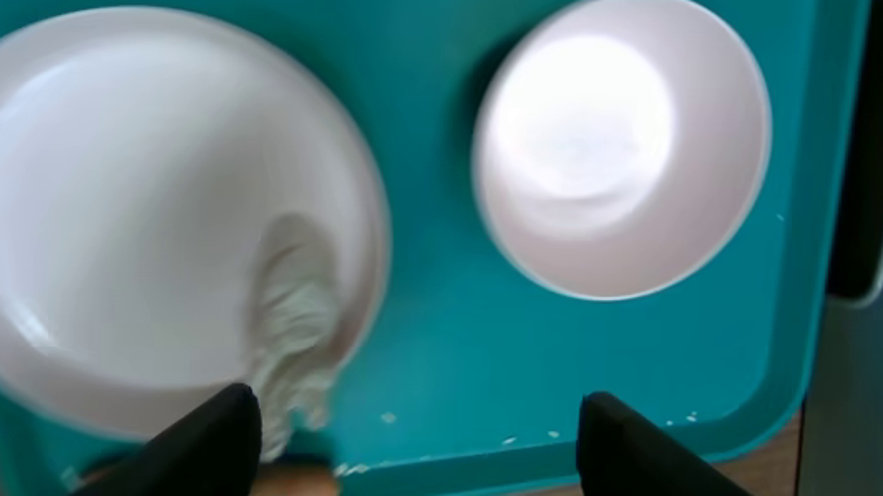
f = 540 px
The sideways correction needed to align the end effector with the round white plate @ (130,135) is 0.122 metres left.
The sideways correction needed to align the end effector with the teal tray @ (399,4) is 0.009 metres left.
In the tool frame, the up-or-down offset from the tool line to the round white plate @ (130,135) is 0.006 metres up.
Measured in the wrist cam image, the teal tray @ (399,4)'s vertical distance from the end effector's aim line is 0.055 metres up.
